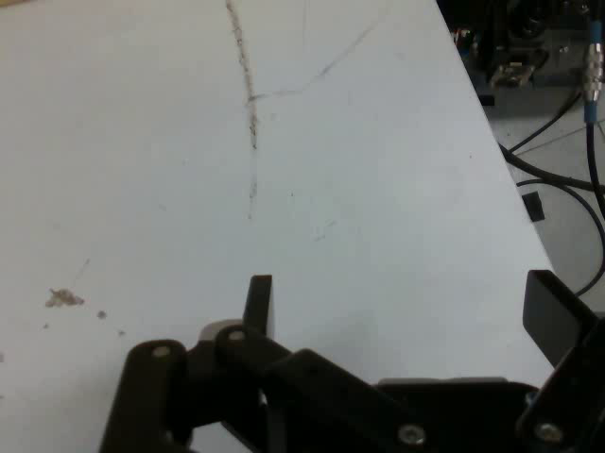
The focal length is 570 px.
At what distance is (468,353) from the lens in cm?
31.2

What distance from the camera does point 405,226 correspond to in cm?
32.1

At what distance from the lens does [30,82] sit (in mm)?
324

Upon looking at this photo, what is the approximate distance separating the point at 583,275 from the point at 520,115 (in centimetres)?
32.3

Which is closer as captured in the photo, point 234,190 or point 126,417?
point 126,417

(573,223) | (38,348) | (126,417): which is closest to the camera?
(126,417)

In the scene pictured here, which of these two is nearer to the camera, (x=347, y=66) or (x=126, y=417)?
(x=126, y=417)

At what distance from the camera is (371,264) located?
317 millimetres

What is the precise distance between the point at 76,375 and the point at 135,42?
0.187m

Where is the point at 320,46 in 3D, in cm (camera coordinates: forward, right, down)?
(33.5, 1.0, -10.5)

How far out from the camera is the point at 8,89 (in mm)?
323

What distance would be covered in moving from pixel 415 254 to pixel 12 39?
258 mm

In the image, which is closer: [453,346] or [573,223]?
[453,346]

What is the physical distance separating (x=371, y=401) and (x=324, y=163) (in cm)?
23.2

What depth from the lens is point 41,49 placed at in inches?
12.88

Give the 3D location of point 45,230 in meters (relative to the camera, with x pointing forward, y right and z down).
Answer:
(0.311, -0.139, 0.003)

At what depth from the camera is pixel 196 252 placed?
1.027 ft

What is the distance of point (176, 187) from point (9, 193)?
8.9cm

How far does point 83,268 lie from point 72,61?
0.118 m

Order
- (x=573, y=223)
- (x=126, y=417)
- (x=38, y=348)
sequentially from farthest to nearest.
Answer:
1. (x=573, y=223)
2. (x=38, y=348)
3. (x=126, y=417)

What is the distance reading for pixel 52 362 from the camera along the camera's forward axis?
29.9cm

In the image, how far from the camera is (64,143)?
1.048ft

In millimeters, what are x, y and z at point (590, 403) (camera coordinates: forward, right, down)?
(102, 51, 32)
